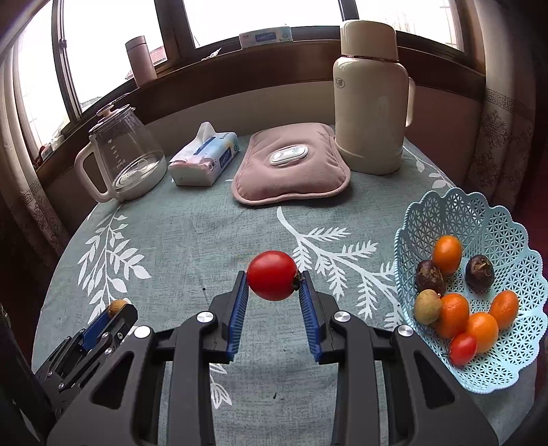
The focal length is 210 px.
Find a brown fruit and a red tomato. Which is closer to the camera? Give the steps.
Brown fruit: pixel (428, 278), depth ≈ 14.0 cm
Red tomato: pixel (273, 273), depth ≈ 10.9 cm
Compare the depths: 10.9 < 14.0
Closer: red tomato
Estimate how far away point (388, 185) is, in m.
0.28
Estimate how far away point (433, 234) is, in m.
0.18
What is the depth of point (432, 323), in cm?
12.3
